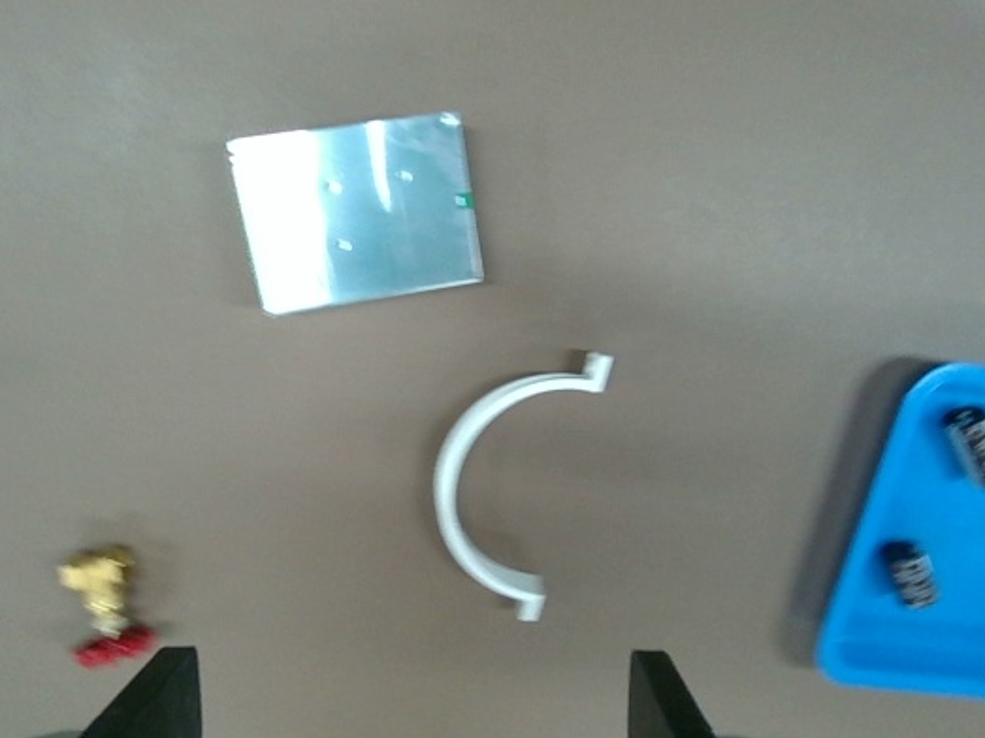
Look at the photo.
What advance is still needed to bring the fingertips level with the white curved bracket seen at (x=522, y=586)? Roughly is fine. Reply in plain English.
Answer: Something like 35 cm.
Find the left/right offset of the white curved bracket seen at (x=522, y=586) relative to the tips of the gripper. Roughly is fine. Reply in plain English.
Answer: Close to 5 cm to the right.
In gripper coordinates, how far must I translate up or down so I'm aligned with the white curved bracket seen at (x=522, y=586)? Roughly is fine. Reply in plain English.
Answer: Shift 9 cm down.
